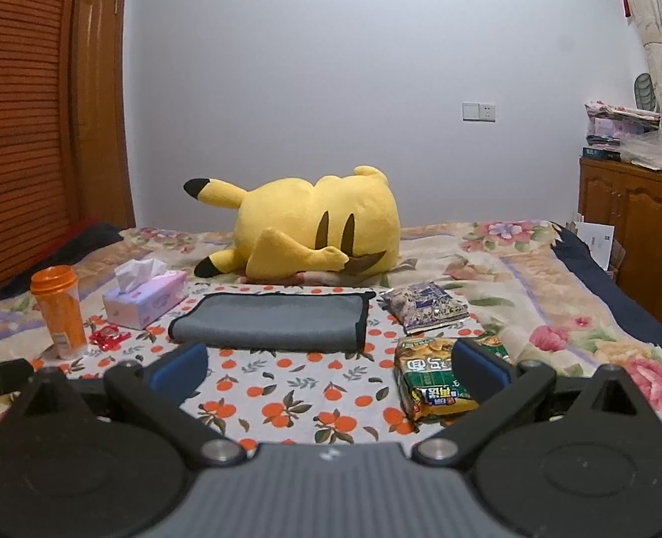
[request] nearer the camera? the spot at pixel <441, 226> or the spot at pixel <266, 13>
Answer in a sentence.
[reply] The spot at pixel <441, 226> is nearer.
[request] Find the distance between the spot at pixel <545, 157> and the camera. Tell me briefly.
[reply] Approximately 1.62 m.
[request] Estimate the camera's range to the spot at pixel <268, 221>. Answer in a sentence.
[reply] That's 0.80 m.
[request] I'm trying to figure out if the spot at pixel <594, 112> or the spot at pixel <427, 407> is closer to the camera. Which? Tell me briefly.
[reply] The spot at pixel <427, 407>, by the look of it.
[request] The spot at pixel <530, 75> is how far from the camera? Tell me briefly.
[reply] 1.50 m or so.
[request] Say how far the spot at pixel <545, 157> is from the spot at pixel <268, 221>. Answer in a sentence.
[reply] They're about 1.57 m apart.
